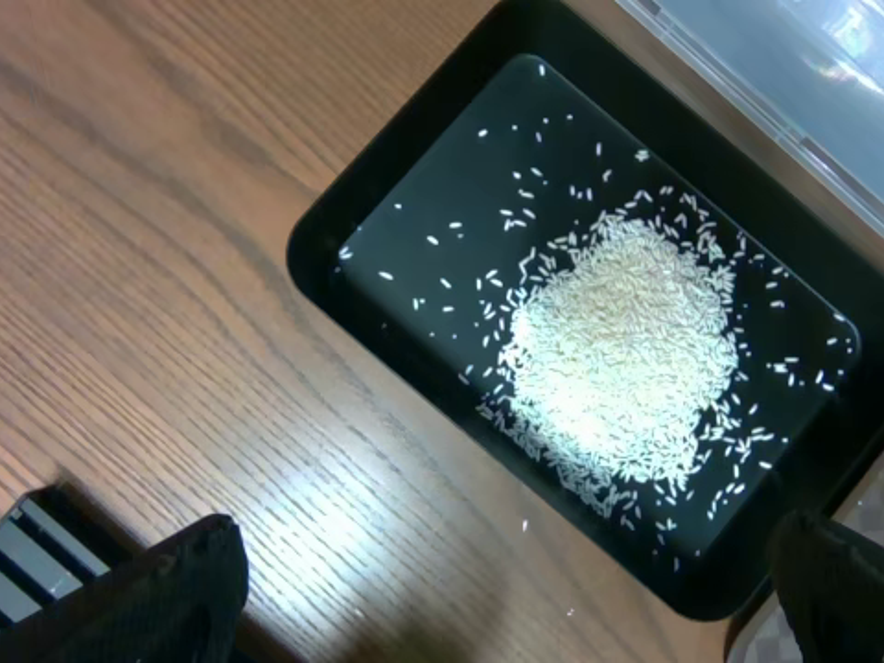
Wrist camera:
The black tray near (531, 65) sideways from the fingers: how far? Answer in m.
0.014 m to the right
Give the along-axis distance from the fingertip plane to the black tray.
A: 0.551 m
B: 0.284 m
B
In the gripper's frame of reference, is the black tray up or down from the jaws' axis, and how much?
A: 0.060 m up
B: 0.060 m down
A
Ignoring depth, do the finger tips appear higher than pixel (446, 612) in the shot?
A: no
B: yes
B
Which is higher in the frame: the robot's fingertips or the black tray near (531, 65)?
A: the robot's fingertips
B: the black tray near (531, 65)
B
